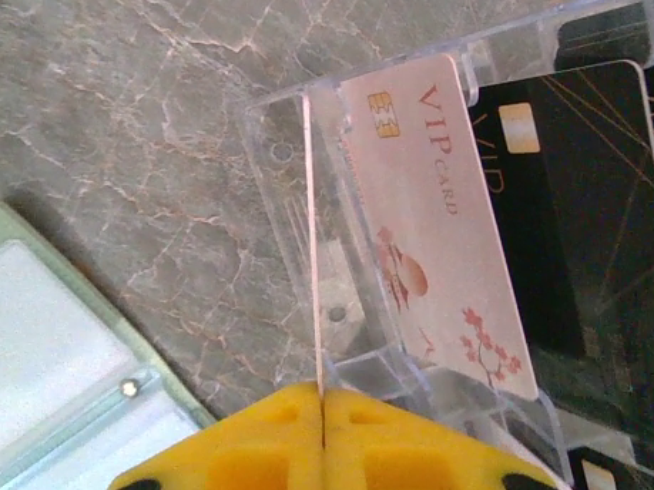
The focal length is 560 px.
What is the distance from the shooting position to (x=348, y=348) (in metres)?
0.21

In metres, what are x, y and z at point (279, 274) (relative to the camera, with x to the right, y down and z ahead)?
(-0.017, 0.010, 0.198)

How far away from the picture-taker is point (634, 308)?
11.4cm

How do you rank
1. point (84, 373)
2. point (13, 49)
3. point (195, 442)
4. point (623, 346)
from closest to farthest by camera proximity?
point (195, 442) → point (623, 346) → point (13, 49) → point (84, 373)

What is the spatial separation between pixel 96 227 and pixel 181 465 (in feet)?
0.46

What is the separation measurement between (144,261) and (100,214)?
0.072 feet

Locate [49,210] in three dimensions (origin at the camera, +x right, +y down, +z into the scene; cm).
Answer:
(-9.4, -1.2, 18.7)

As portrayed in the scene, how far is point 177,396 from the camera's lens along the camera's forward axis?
0.669 feet

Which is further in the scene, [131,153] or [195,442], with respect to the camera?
[131,153]

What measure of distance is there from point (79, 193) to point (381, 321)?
0.373 feet

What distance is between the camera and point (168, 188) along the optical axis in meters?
0.19

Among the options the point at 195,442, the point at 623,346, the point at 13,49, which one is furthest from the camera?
the point at 13,49

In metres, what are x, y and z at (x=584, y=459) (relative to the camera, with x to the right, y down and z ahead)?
(0.067, 0.055, 0.147)

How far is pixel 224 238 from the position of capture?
0.634 feet

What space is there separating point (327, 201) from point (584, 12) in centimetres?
10.5

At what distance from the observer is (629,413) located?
0.417 feet

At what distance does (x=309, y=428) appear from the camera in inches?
3.06

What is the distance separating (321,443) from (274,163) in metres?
0.13

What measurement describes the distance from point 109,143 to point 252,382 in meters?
0.10

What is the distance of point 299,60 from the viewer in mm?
178

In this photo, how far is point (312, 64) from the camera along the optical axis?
0.585ft

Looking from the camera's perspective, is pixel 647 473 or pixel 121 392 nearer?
pixel 647 473

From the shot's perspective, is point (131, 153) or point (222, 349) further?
point (222, 349)
